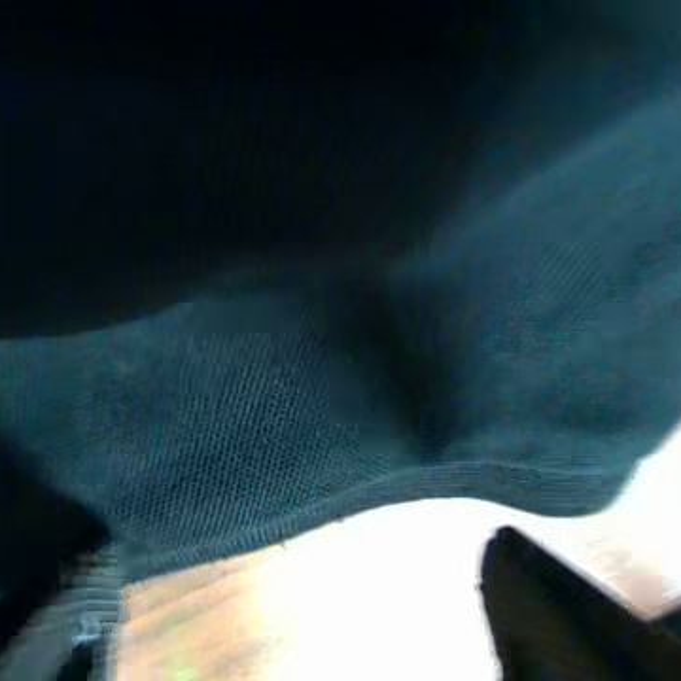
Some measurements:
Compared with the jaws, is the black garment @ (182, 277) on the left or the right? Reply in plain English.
The black garment @ (182, 277)? left.
